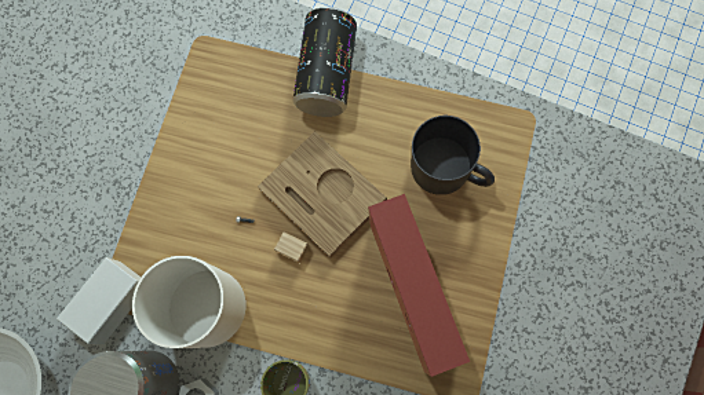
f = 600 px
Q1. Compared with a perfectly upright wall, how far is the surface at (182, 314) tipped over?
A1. 90°

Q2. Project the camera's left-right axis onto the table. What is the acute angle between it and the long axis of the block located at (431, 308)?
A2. 71°

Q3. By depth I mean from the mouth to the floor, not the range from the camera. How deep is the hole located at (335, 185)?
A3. 0.008 m

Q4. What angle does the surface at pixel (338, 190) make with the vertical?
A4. 90°

